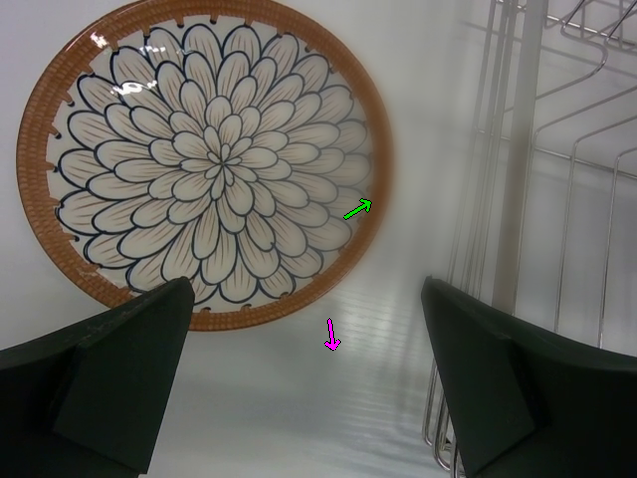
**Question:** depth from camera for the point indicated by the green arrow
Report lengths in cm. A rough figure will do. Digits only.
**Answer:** 23

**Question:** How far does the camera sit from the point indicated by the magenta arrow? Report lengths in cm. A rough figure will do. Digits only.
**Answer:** 24

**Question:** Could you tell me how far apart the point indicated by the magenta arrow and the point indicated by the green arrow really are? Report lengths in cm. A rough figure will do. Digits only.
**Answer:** 9

